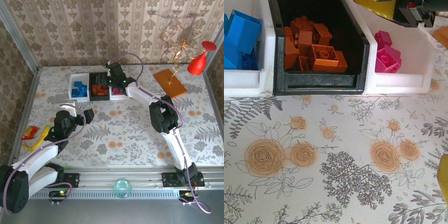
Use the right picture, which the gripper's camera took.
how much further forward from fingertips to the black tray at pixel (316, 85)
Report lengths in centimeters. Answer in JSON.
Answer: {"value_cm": 17.7}
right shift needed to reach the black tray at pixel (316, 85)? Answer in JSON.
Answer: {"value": false}
